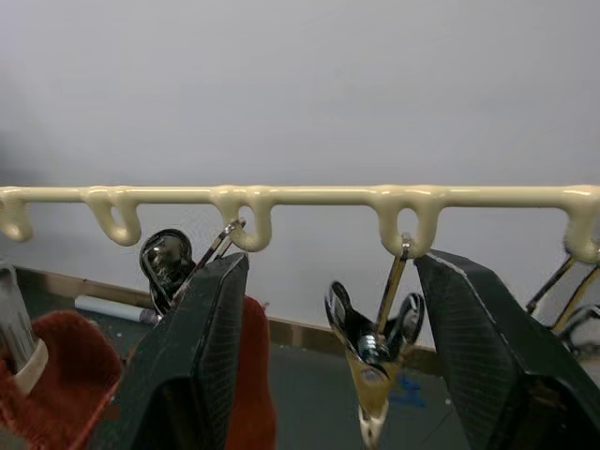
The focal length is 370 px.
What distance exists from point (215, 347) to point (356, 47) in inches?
29.07

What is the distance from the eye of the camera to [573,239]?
82mm

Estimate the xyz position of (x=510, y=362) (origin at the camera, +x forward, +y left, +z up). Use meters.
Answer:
(0.061, -0.035, -0.024)

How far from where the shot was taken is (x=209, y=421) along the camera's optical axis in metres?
0.06

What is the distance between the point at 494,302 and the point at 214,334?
5.4 centimetres

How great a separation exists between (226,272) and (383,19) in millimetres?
724

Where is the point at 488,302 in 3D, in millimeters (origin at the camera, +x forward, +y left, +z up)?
(70, -37, -16)

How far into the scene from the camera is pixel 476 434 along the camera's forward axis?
7.0cm

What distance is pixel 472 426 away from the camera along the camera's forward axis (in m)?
0.07

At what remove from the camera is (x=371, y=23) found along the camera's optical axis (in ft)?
2.22

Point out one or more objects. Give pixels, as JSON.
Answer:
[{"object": "bare clip", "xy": [370, 347]}]

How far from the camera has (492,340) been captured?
0.07 meters

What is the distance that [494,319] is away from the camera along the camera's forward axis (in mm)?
66

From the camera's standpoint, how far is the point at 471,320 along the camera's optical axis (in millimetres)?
72

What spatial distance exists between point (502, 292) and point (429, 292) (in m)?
0.02
